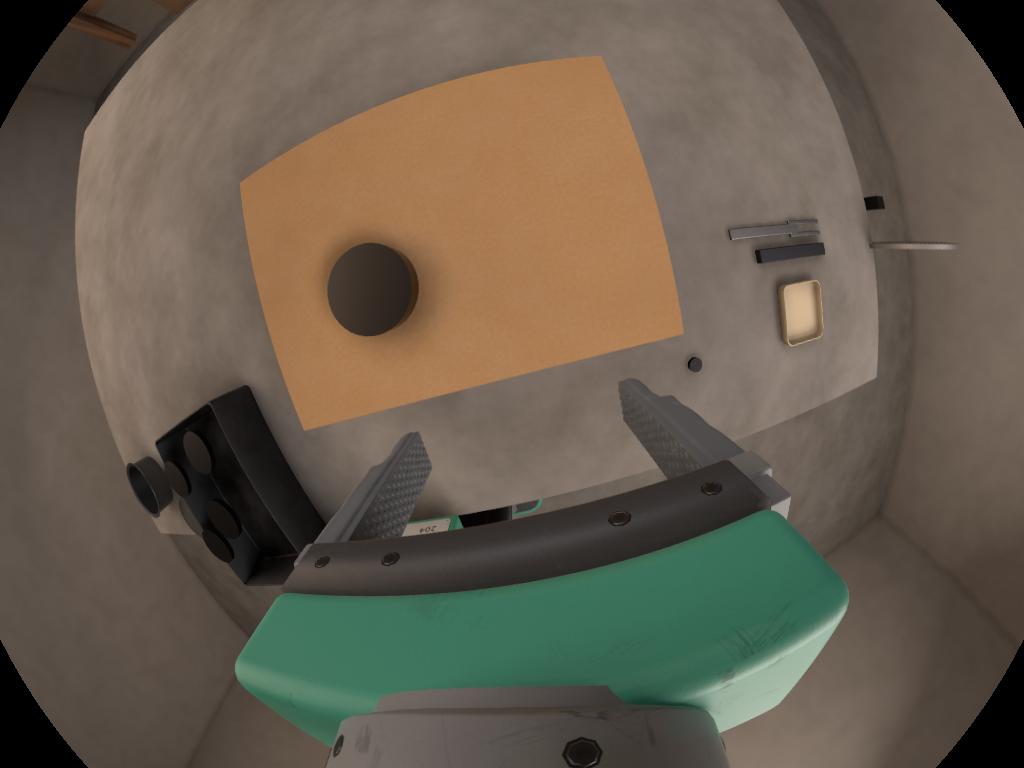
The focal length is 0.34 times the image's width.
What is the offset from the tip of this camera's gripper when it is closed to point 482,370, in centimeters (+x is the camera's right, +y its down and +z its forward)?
(-3.9, -3.9, 21.2)

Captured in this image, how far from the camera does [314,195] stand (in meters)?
0.34

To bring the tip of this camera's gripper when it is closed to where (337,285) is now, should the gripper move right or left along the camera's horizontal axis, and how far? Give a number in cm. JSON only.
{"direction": "left", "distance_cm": 20.0}

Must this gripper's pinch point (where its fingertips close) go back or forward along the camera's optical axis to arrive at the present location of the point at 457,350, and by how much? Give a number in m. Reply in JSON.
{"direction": "forward", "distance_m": 0.205}

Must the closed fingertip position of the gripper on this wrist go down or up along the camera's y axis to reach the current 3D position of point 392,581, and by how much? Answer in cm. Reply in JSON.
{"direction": "down", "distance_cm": 1.7}

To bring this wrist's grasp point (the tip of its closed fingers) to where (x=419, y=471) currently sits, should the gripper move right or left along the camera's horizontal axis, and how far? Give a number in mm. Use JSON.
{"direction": "left", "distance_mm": 53}

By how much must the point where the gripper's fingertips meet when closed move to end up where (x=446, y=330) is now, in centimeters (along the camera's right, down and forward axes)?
(-7.9, -8.4, 19.9)

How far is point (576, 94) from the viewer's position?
11.93 inches

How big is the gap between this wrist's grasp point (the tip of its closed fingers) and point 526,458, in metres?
0.48

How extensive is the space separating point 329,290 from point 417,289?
10.3 centimetres

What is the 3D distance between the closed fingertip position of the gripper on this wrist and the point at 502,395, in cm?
43.0

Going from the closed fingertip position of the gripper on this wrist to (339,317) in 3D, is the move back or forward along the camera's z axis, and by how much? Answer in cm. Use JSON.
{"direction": "forward", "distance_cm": 16.7}

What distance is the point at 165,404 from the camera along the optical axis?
0.63 m

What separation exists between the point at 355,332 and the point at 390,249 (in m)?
0.10

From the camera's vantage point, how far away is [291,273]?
0.36 m

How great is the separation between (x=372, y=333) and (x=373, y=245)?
9.7cm

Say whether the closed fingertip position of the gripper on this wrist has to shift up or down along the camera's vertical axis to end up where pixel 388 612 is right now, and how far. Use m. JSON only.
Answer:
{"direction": "down", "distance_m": 0.018}

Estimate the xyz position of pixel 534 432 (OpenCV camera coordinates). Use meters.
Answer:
(0.042, 0.090, 0.632)

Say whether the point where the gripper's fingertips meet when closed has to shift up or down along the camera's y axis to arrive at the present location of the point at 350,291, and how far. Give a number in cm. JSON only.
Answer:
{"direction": "up", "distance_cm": 12.6}

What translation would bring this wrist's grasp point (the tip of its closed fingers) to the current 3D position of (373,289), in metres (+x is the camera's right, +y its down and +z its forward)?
(-0.155, -0.126, 0.159)
